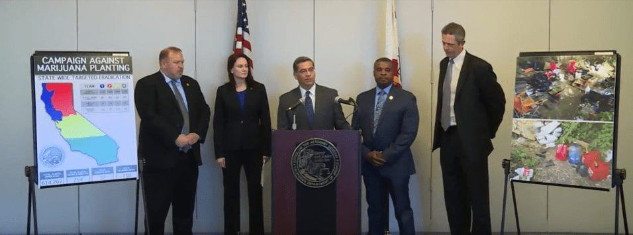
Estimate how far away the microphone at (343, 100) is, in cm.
423.8
